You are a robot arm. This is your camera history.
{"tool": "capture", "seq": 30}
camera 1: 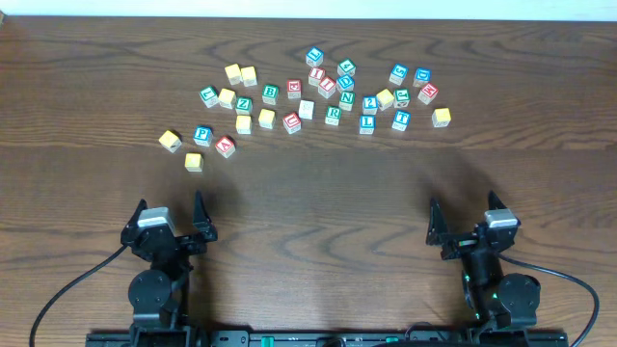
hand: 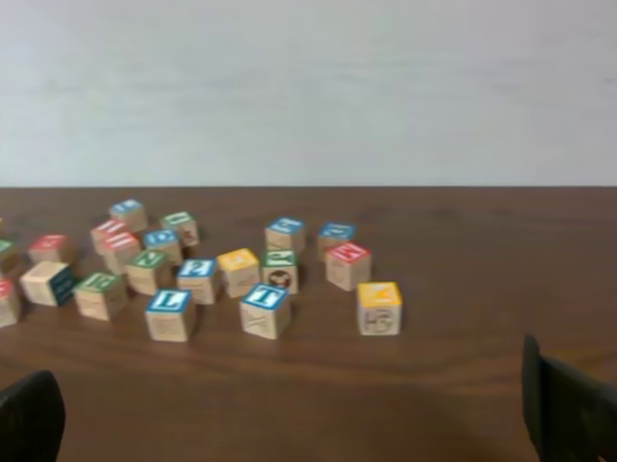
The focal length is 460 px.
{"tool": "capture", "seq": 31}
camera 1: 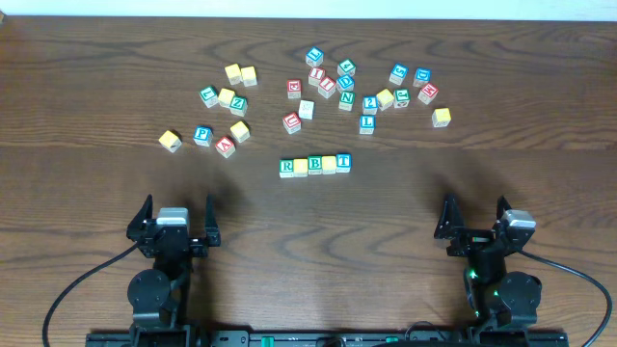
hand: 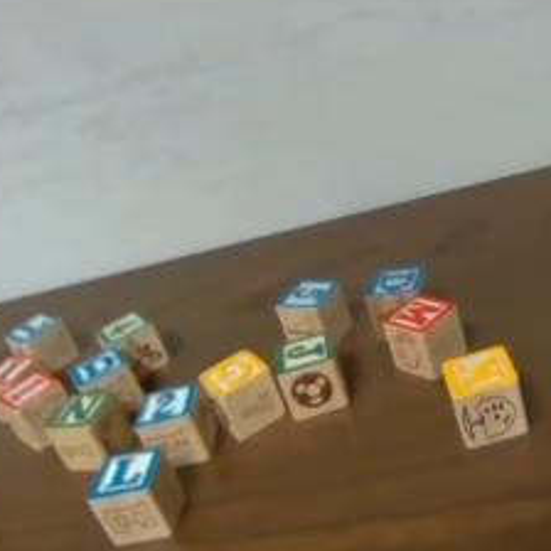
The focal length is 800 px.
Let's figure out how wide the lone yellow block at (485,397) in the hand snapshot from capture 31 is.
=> 3.0 cm
